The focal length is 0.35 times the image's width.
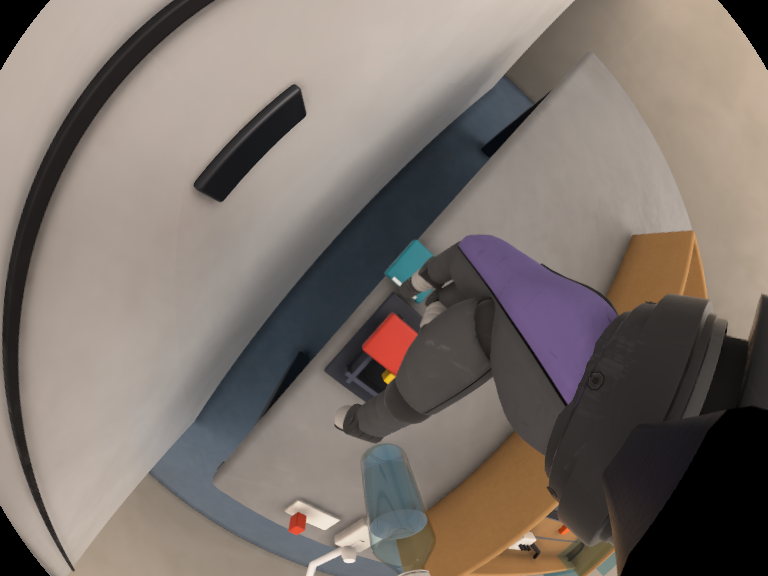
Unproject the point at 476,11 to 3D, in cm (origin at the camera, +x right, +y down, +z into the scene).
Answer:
(12.0, -35.9, 19.4)

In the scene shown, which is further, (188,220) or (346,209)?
(346,209)

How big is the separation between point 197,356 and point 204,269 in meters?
0.287

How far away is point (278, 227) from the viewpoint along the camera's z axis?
1.177 feet

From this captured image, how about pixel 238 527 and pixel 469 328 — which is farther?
pixel 238 527

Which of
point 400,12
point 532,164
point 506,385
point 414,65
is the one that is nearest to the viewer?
point 506,385

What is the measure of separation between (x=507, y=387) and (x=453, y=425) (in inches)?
13.42

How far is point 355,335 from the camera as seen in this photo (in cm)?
31.0

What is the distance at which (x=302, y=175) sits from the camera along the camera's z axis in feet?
0.949

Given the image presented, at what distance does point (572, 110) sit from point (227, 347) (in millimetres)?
990

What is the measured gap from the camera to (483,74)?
23.24 inches

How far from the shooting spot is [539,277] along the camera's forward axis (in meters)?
0.070

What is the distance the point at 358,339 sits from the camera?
12.21 inches

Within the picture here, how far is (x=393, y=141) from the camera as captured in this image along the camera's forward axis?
51.9 centimetres

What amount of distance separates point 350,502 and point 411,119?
0.724 m

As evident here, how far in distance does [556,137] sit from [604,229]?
0.190 m

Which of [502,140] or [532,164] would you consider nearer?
[532,164]

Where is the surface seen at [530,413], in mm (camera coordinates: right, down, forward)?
(35, 30, 52)

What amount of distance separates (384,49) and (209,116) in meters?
0.174

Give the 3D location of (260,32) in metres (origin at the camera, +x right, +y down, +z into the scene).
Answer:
(-0.062, -0.128, 0.079)

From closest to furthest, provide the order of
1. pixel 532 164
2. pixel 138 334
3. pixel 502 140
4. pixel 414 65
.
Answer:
pixel 138 334, pixel 414 65, pixel 532 164, pixel 502 140

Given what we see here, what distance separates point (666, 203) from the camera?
40.9 centimetres

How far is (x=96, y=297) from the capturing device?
0.099 m
